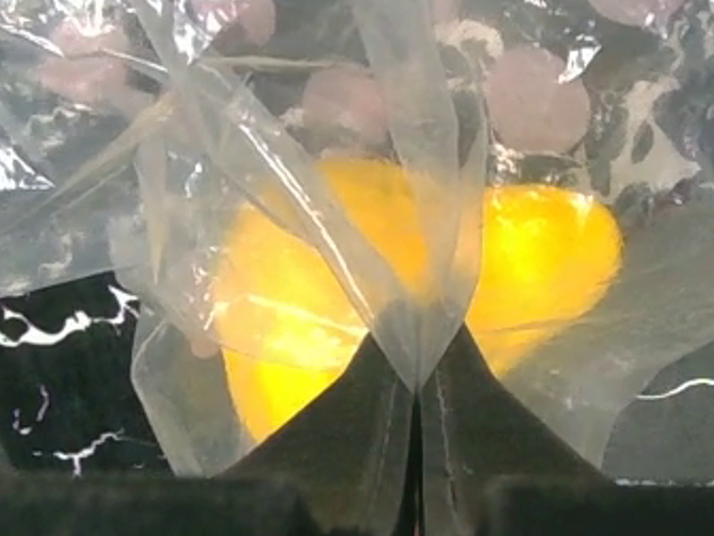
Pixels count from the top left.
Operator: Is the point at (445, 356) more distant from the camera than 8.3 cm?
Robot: yes
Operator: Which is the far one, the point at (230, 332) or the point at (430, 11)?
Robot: point at (430, 11)
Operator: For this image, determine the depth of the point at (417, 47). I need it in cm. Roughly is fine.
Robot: 21
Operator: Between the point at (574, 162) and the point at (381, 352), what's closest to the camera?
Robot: point at (381, 352)
